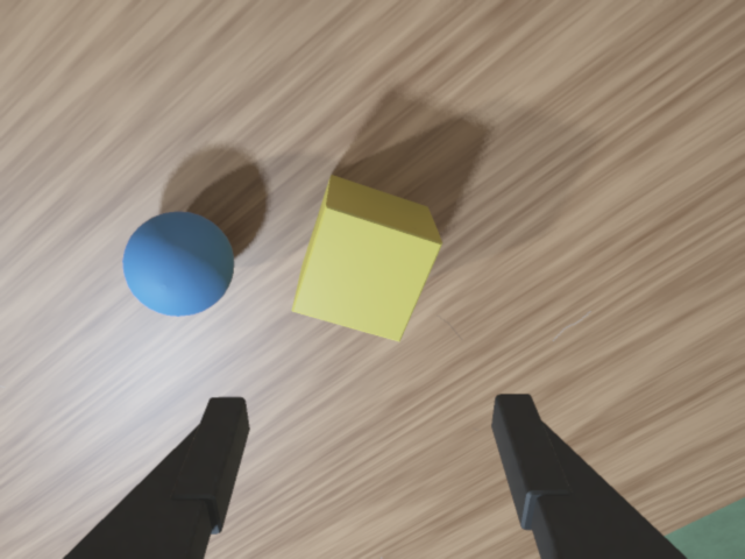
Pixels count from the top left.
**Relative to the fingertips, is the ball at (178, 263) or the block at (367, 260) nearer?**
the block

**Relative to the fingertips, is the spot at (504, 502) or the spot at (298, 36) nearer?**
the spot at (298, 36)

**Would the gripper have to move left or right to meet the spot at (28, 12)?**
left

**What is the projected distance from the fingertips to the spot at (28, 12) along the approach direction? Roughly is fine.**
114 mm

